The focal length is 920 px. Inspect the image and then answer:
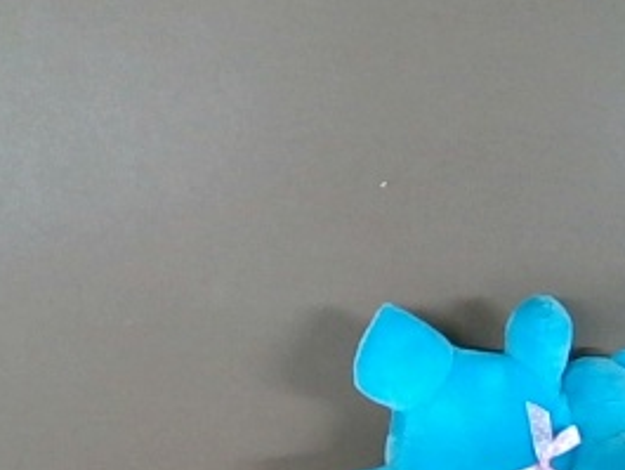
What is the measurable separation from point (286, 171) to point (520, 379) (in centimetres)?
17.8

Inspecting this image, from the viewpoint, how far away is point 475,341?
1.846 feet

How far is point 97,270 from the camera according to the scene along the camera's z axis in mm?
538

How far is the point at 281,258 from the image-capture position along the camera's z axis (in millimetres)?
538

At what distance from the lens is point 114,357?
54.0 centimetres

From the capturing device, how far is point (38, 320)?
0.538 m

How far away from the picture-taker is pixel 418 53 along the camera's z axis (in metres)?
0.534

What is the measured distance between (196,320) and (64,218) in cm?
9.8

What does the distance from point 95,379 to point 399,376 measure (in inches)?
7.34

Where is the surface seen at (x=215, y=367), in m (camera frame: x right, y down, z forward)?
(-0.058, 0.079, 0.541)

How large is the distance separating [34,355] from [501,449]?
0.916 feet

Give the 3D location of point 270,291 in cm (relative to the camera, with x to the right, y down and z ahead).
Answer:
(-2.5, 3.4, 53.9)

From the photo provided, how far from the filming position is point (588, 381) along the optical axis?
533 mm

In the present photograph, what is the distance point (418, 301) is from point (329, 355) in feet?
0.205

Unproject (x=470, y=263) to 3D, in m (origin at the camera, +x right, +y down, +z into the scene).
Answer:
(0.091, 0.018, 0.537)

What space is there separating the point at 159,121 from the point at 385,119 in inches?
5.10

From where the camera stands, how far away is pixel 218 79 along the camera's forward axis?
53.3 cm

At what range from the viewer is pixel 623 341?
541mm
